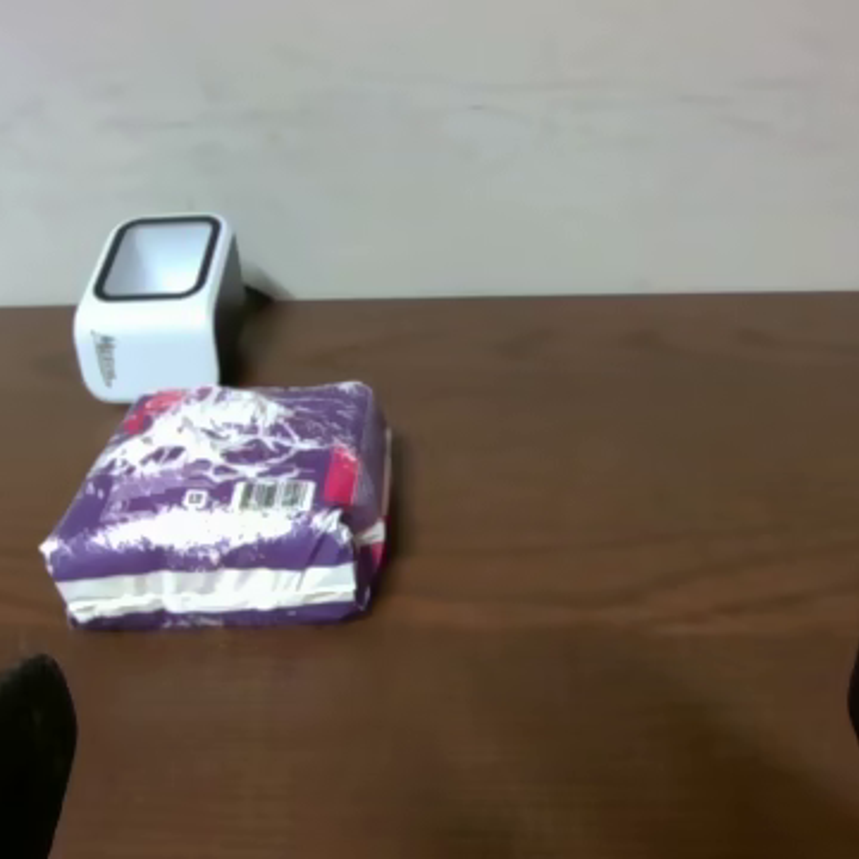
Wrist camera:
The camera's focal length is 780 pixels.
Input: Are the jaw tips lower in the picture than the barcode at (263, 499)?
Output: yes
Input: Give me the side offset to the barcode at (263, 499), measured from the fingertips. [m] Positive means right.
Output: -0.072
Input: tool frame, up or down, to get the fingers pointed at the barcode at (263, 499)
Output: down
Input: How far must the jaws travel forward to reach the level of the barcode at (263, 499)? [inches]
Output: 7.7
